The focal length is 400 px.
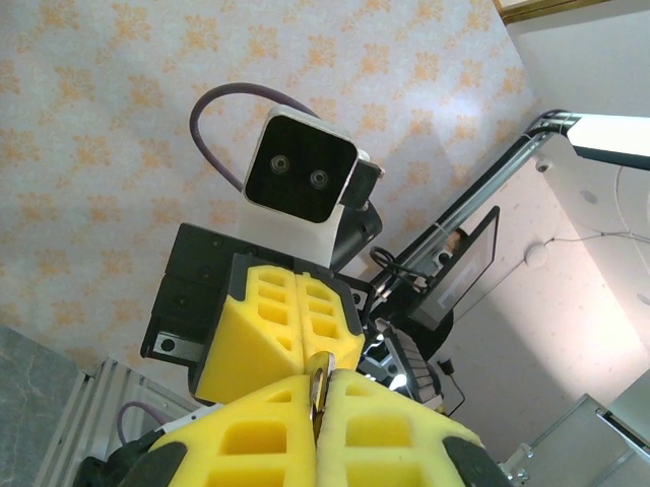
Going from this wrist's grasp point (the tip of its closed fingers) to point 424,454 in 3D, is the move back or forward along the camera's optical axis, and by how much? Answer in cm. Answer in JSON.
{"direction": "back", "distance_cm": 3.4}

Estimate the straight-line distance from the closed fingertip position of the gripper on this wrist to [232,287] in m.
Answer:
0.055

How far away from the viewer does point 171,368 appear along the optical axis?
772 mm

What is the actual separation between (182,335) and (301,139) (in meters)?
0.105

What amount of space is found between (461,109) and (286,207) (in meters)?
0.673

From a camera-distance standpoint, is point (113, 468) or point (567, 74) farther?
point (567, 74)

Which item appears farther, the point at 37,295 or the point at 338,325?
the point at 37,295

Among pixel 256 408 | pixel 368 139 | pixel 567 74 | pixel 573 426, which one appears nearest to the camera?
pixel 256 408

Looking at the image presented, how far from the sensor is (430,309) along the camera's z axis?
0.732m

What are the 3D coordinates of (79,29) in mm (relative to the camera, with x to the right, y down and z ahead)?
(-334, -299, 550)

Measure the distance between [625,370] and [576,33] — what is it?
12.863 feet

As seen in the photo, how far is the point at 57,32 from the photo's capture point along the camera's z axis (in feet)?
1.787

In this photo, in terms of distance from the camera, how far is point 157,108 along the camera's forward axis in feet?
2.004

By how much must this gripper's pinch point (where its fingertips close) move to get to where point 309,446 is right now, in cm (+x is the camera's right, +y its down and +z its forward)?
(-0.3, -0.3, -3.0)

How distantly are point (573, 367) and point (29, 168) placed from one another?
15.096 feet

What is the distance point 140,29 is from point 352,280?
56.1 centimetres

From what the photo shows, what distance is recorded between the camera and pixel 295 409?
7.3 centimetres

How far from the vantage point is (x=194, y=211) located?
682 mm

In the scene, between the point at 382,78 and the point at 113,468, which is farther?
the point at 382,78

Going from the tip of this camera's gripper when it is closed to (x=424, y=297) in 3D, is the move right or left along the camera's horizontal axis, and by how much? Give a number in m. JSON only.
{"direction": "right", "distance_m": 0.168}

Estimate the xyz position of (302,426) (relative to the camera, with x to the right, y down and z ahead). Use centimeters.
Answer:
(-0.3, 3.1, 6.7)

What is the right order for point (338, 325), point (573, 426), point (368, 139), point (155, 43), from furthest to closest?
point (573, 426) > point (368, 139) > point (155, 43) > point (338, 325)

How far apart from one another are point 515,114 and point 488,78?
3.84 inches

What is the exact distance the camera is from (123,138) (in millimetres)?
613

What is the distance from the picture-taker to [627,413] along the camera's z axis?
10.511 feet

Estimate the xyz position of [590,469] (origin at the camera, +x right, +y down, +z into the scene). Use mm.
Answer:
(1690, 1406, 2474)

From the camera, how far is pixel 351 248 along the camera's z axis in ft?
0.895
